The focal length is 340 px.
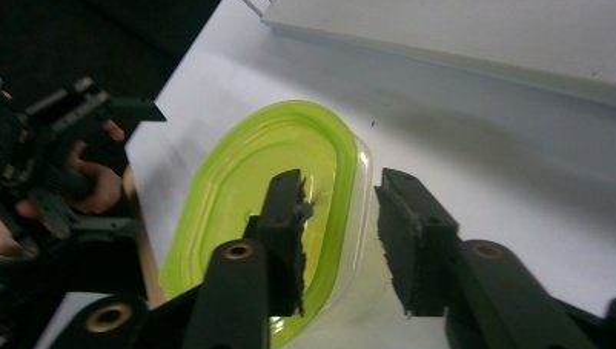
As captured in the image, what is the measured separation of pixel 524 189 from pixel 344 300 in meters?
0.09

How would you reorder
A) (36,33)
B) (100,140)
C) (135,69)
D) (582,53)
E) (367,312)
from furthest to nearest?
1. (135,69)
2. (36,33)
3. (100,140)
4. (367,312)
5. (582,53)

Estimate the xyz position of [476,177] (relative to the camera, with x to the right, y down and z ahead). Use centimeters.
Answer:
(7.3, 0.1, 14.4)

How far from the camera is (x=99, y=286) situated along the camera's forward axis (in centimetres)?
44.7

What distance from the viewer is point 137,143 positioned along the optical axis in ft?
1.50

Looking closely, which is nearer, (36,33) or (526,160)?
(526,160)

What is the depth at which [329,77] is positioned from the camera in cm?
23.8

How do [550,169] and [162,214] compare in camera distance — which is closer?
[550,169]

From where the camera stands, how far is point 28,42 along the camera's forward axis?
3.082 ft

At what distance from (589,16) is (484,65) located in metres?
0.04

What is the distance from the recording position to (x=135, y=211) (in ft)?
1.27

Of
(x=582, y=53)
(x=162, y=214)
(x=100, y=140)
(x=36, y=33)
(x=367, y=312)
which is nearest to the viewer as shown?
(x=582, y=53)

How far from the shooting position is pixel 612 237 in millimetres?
107

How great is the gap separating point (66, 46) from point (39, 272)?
88.1cm

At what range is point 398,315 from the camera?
14.4 cm

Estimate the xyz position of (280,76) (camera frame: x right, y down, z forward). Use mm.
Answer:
(-23, -83, 283)

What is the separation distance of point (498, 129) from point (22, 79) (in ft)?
4.04

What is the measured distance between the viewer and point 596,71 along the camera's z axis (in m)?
0.11

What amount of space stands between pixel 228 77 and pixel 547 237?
0.31 m

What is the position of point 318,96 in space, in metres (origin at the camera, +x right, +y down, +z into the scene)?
(0.008, -0.056, 0.238)

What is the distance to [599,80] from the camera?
0.369 ft

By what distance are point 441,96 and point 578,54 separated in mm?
59

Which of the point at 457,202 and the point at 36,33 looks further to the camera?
the point at 36,33
